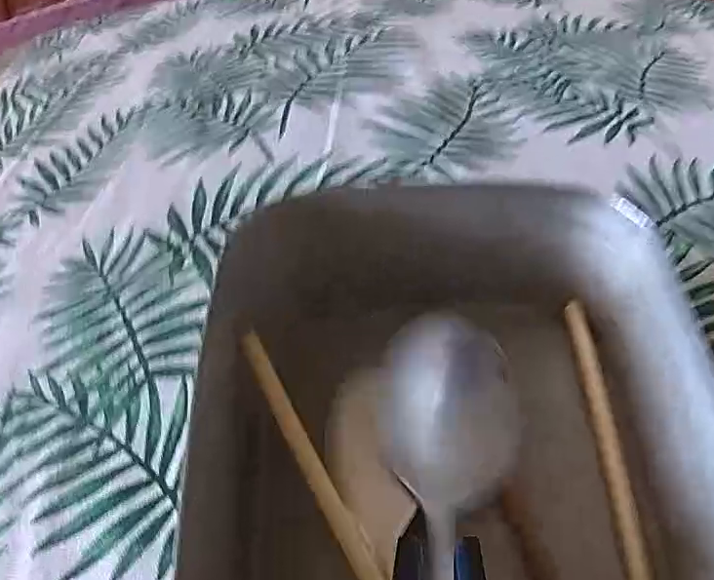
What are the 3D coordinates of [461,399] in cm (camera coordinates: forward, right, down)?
(13.9, 2.5, 2.6)

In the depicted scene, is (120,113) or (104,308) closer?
(104,308)

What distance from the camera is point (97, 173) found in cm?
29.9

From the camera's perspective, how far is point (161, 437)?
183 millimetres

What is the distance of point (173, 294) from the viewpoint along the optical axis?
0.745 feet

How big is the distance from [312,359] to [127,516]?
0.253 feet

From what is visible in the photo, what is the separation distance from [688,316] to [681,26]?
0.409 metres

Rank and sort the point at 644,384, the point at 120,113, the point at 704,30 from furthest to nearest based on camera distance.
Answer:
1. the point at 704,30
2. the point at 120,113
3. the point at 644,384

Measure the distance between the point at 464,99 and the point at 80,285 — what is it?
0.703ft

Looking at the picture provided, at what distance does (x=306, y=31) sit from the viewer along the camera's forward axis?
0.399 metres

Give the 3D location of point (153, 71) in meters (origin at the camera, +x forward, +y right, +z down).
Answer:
(0.384, -0.143, -0.156)

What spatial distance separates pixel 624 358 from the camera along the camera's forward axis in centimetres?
17.3

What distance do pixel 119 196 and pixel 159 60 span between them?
16.9 cm

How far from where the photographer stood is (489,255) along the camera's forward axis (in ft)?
0.615

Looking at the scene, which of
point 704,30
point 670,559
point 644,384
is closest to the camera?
point 670,559

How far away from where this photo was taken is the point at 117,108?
13.85 inches

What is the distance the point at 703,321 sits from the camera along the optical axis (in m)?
0.199

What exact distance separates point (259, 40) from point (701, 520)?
395 millimetres

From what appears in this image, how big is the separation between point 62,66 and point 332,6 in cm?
22.0

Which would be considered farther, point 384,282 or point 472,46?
point 472,46

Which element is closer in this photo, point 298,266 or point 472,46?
point 298,266

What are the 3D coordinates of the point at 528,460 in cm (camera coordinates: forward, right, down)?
(16.4, 5.0, 4.9)

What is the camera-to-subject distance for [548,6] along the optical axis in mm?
429
